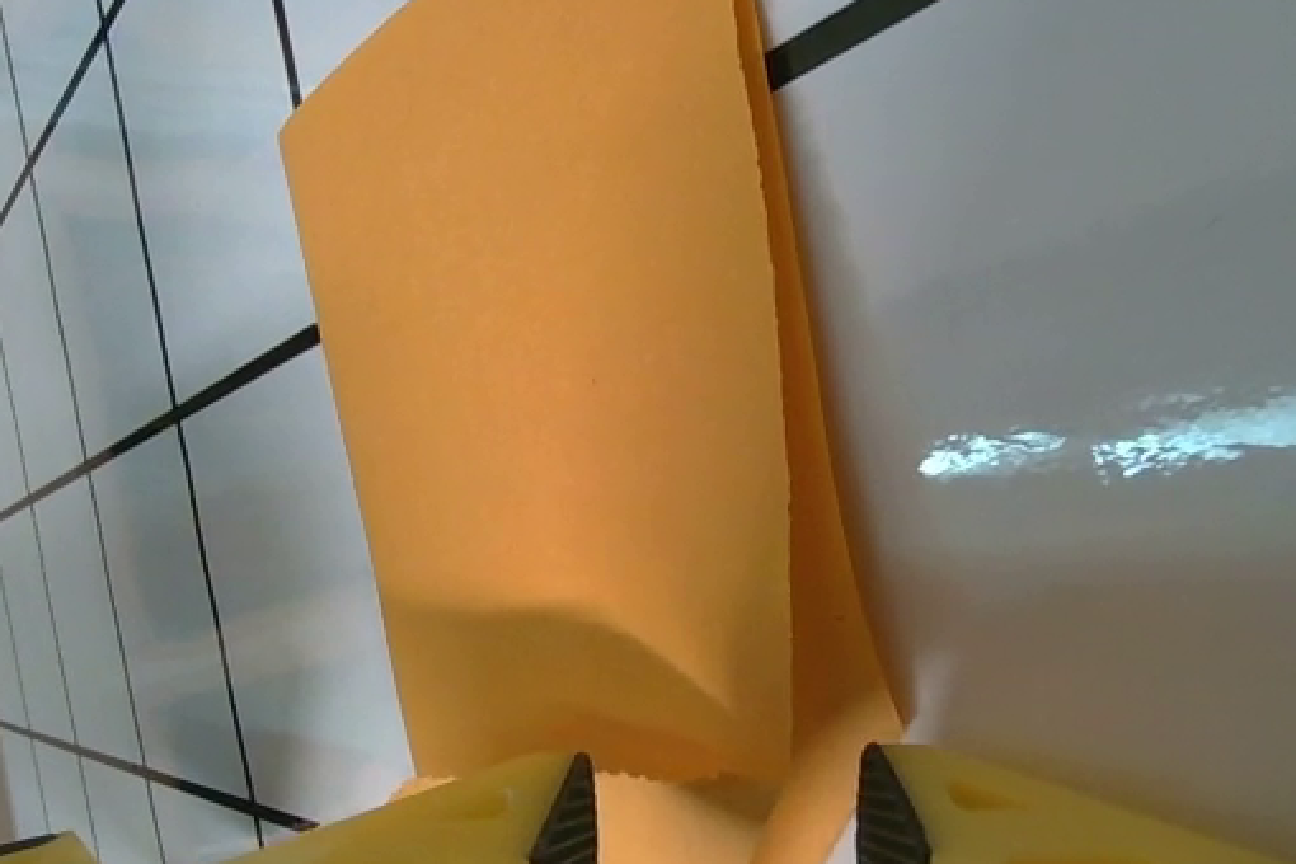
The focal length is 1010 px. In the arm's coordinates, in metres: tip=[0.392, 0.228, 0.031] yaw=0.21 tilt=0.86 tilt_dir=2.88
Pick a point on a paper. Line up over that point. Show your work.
Paper: pixel (540, 176)
Going straight down, the gripper lands at: (839, 747)
Gap right in the picture ≈ -0.046 m
Gap up in the picture ≈ 0.063 m
Picture right, in the arm's axes = (cos(yaw), sin(yaw)) = (cos(0.21), sin(0.21)) = (0.978, 0.208)
Picture up, in the arm's axes = (-sin(yaw), cos(yaw)) = (-0.208, 0.978)
Move = gap right × picture right + gap up × picture up = -0.046 × (0.978, 0.208) + 0.063 × (-0.208, 0.978) = (-0.058, 0.052) m
Target = tip + move = (0.392, 0.228) + (-0.058, 0.052) = (0.334, 0.280) m
Distance to move = √((-0.058)² + 0.052²) = 0.078 m
Already lined up (within 0.02 m)? 0.078 ≥ 0.02, so no
